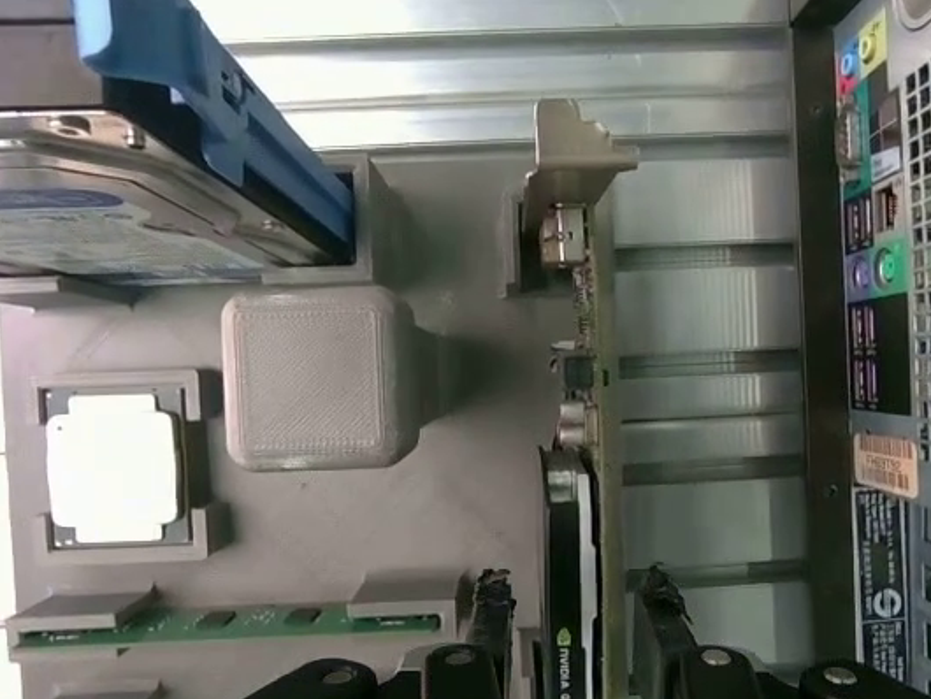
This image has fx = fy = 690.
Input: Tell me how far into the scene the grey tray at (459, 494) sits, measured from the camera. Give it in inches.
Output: ~9.8 in.
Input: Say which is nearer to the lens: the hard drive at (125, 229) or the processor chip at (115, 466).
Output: The hard drive.
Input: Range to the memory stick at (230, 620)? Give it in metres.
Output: ~0.232 m.
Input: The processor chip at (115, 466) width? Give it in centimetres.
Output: ~4.4 cm.
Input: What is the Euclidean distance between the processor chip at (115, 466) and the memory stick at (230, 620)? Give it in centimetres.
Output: ~6.4 cm.
